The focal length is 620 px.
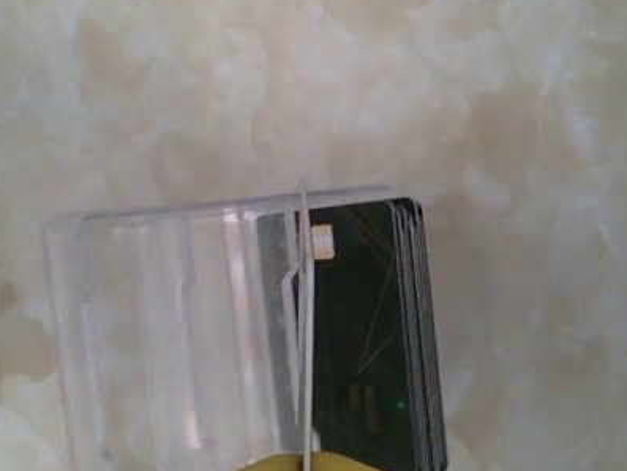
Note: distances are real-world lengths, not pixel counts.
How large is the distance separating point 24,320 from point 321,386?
4.59 inches

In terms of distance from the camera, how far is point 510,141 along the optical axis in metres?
0.28

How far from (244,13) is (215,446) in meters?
0.17

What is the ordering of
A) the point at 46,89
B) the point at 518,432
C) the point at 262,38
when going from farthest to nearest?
1. the point at 518,432
2. the point at 262,38
3. the point at 46,89

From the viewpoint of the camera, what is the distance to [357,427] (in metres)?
0.20

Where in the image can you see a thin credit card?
(305, 342)

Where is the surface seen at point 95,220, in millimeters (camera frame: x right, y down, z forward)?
(-84, -6, 238)

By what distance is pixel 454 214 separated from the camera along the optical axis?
275 millimetres

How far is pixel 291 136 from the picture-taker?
0.843 ft

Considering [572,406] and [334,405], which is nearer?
[334,405]

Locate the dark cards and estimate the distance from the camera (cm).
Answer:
[378, 342], 19.6 cm

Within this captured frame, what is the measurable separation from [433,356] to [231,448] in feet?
0.34

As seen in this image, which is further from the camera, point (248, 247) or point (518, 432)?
point (518, 432)

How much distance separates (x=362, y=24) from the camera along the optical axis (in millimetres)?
265

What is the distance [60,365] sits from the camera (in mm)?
234

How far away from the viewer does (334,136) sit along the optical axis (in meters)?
0.26

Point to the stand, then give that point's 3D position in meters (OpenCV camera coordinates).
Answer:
(169, 342), at (-0.057, 0.042, 0.244)

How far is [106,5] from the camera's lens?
0.24 metres

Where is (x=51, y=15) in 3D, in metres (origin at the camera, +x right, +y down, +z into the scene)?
(-0.100, -0.084, 0.235)
